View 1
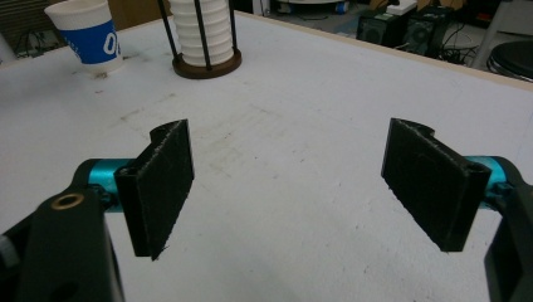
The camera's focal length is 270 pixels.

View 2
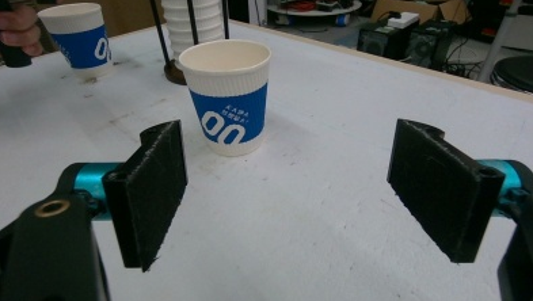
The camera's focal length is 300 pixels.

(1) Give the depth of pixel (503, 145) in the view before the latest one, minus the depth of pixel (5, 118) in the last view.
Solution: -98 mm.
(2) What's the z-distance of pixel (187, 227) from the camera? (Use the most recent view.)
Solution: 222 mm.
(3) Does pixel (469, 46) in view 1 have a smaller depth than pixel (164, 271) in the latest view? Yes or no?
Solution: No.
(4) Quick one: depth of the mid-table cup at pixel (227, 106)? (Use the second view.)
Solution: 246 mm.
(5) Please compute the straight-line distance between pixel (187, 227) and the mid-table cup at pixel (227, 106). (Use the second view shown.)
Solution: 101 mm.
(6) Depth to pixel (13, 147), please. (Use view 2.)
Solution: 311 mm.
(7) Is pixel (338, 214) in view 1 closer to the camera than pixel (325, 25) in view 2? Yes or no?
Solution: Yes.
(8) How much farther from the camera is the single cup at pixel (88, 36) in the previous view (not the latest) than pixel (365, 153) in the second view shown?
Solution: 97 mm.
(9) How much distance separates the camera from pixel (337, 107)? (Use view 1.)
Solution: 322 mm.
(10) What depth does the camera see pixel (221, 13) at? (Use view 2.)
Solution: 420 mm.
